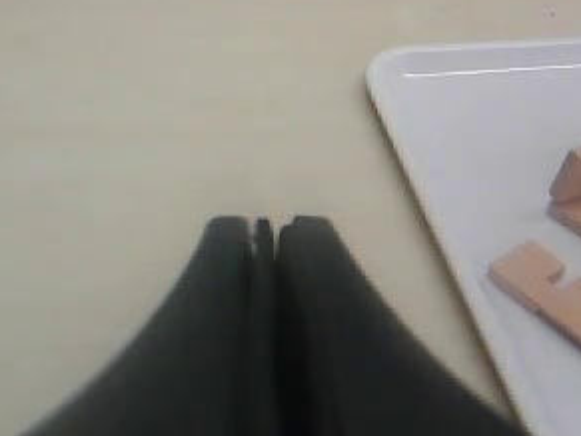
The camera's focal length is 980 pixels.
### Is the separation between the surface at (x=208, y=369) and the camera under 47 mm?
nope

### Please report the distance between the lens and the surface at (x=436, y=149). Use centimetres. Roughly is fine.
Around 45 cm.

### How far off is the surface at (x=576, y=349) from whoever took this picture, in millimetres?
I'd estimate 360 mm.

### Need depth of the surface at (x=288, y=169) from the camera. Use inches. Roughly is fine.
That's 18 in.

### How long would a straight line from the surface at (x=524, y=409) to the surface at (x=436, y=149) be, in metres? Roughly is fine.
Straight line: 0.15 m.

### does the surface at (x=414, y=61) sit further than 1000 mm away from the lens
nope

